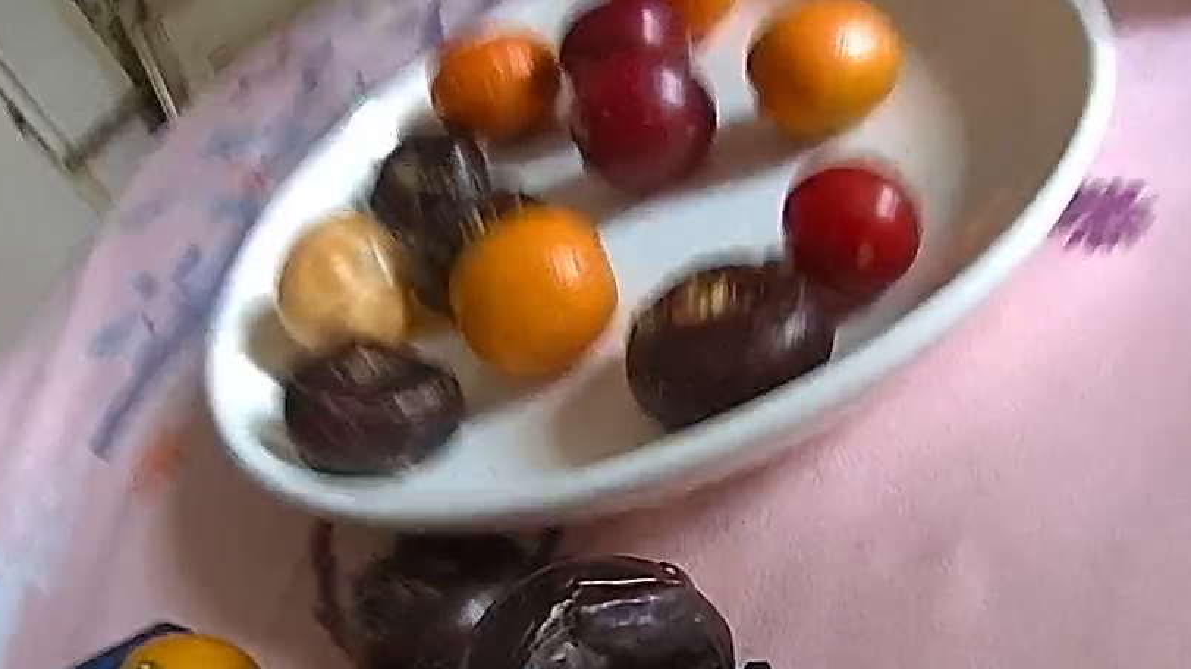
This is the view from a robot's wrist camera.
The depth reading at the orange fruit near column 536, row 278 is 0.189 meters.
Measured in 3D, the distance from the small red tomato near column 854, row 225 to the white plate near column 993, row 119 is 0.068 meters.
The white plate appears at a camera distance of 0.194 meters.
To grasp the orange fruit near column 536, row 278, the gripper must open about 0.038 meters.
